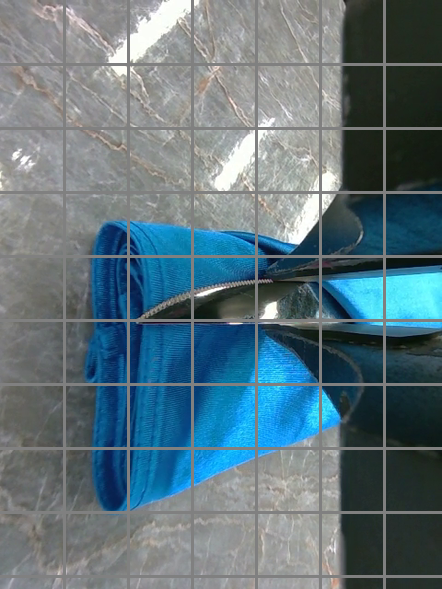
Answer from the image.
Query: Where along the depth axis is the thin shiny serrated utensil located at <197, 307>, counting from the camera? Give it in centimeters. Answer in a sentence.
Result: The thin shiny serrated utensil located at <197, 307> is at a depth of 12.7 cm.
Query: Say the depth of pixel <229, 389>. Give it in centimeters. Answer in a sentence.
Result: Measured from the camera, pixel <229, 389> is 14.2 cm away.
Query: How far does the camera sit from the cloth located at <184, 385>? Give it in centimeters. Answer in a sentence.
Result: In this image, the depth of the cloth located at <184, 385> is roughly 13.1 cm.
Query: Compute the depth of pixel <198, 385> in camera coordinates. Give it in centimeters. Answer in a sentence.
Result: The distance from the camera to pixel <198, 385> comes out to 13.4 cm.
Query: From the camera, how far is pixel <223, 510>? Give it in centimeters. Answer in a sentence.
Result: Looking through the camera, pixel <223, 510> is about 14.8 cm away.
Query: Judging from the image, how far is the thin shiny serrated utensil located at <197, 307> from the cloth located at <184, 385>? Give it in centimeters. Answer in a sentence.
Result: The direct distance between the thin shiny serrated utensil located at <197, 307> and the cloth located at <184, 385> works out to 2.9 cm.
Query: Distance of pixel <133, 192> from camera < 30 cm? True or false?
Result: true
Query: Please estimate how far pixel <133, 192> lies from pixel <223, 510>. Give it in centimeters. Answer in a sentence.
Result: The distance separating pixel <133, 192> and pixel <223, 510> is roughly 13.2 cm.
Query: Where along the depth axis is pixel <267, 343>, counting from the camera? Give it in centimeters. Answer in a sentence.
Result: From the viewpoint of this photo, pixel <267, 343> is 15.3 cm away.
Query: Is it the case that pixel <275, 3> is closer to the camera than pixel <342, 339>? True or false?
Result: false
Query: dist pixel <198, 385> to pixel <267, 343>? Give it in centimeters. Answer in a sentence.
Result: The actual distance between pixel <198, 385> and pixel <267, 343> is close to 3.6 cm.
